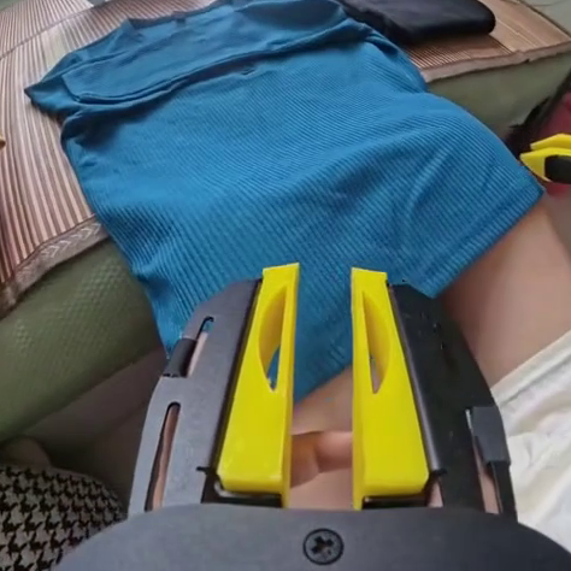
- Relative to the camera, is the spot at (351, 69) farther off than the spot at (505, 262)?
- yes
- The spot at (413, 439) or the spot at (160, 221), farther from camera?
- the spot at (160, 221)
- Tell me the distance from the camera to the spot at (52, 252). Give it in millimeters.
- around 353 millimeters
- Looking at this photo, what's the depth of the spot at (292, 158)? Give it in millimeters.
- around 413 millimeters
- Estimate how far from the lens the spot at (140, 171) is. Give it in millimeters.
- around 407 millimeters
- Distance of the spot at (505, 262) relative to the spot at (292, 158)? Give it in millimeters.
- around 280 millimeters
